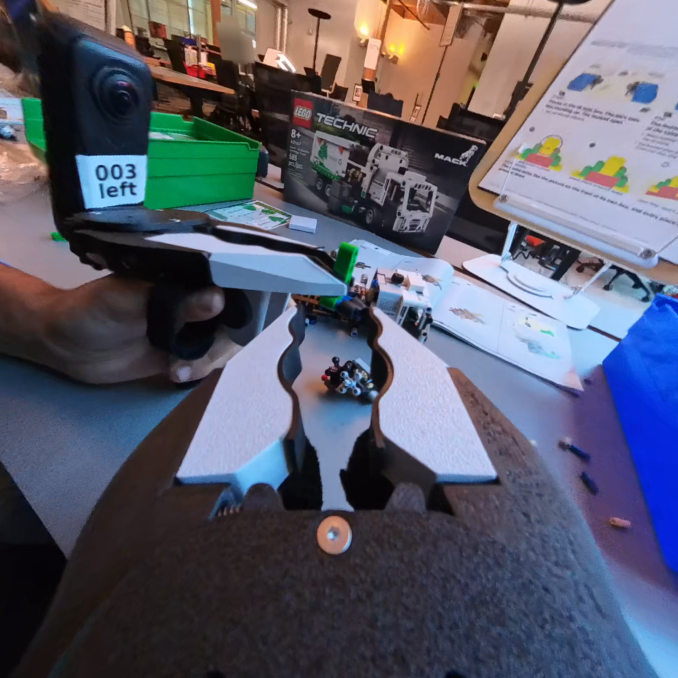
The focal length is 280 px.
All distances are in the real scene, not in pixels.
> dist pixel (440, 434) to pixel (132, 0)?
756.5cm
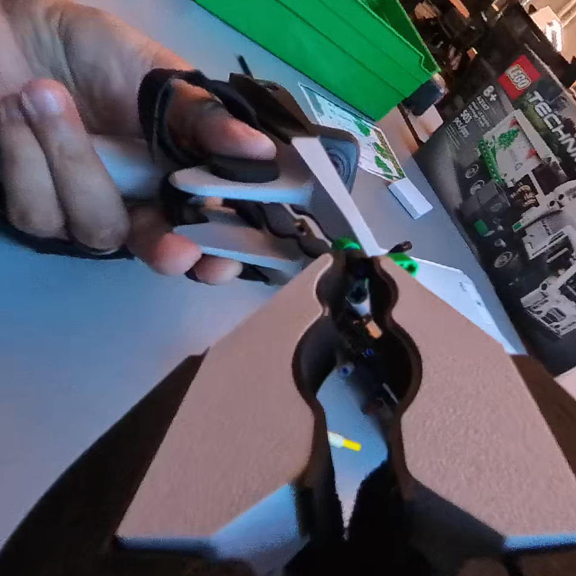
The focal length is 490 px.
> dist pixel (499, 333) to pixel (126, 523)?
50.2cm
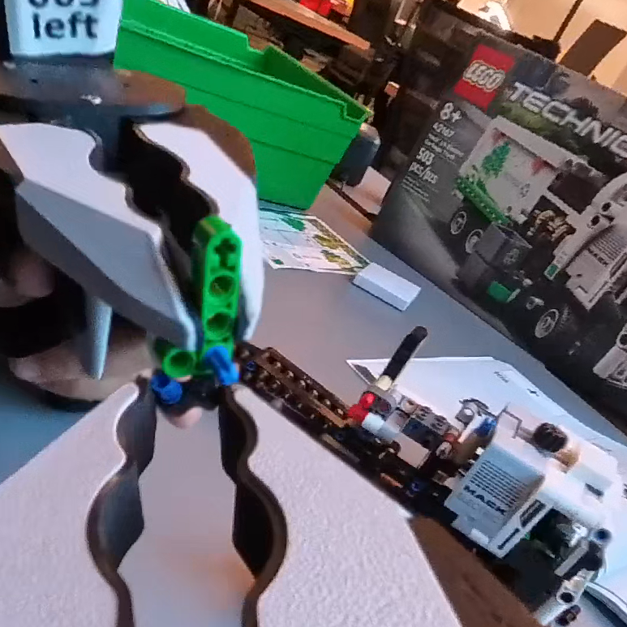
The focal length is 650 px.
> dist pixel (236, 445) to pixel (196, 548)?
13.7cm
